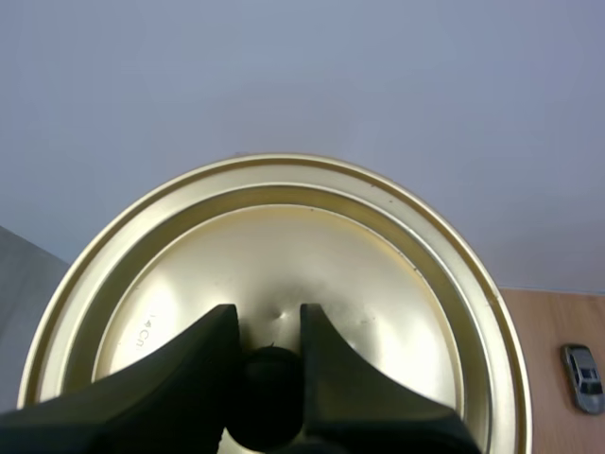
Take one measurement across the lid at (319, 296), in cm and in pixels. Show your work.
True size ~ 15.2 cm
Edge pixels: (69, 271), (508, 315)
Size in the image = sqrt((508 - 69)**2 + (315 - 271)**2) = 441 px
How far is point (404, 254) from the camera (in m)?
0.14
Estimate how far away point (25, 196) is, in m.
0.34
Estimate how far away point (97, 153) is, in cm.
27.0
